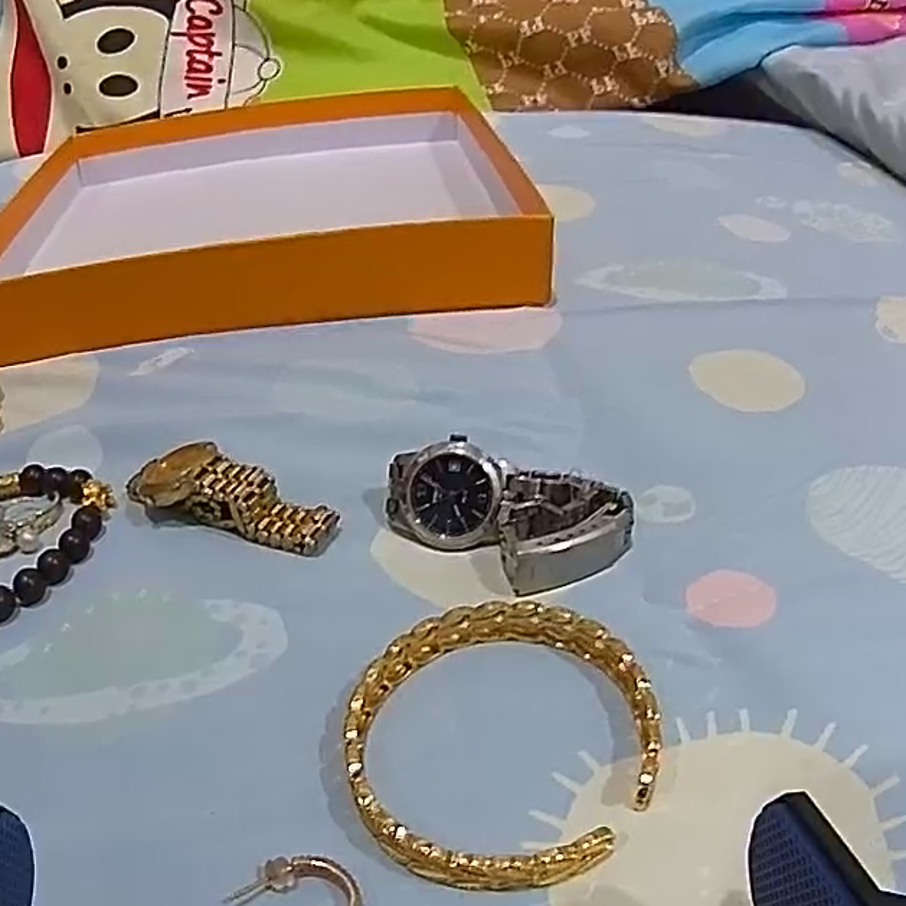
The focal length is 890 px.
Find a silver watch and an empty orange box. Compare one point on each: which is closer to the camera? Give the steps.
Silver watch: at (512, 513), depth ≈ 19.5 cm
Empty orange box: at (245, 247), depth ≈ 26.4 cm
Comparison: 19.5 < 26.4
Answer: silver watch
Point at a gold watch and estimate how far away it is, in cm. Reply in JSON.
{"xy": [231, 491], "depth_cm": 20.7}
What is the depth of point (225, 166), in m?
0.424
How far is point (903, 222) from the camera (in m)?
0.342
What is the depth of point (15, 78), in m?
0.532
